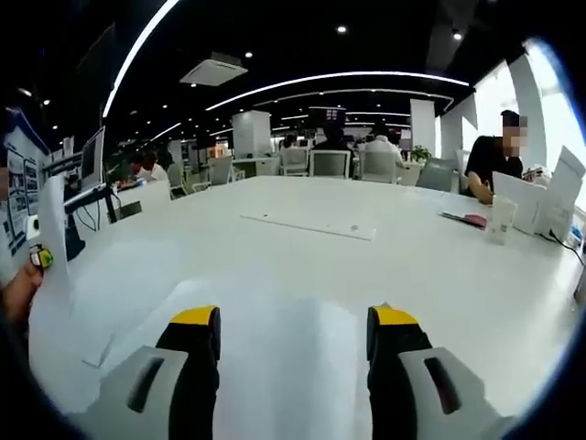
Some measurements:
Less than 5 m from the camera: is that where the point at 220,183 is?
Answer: yes
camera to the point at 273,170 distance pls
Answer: 3.54 m
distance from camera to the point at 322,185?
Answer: 0.76 m
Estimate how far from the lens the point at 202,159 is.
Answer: 5.15 m
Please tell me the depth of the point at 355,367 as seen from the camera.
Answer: 0.11 m
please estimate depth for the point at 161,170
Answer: 2.16 m
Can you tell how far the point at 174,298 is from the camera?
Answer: 0.19 m
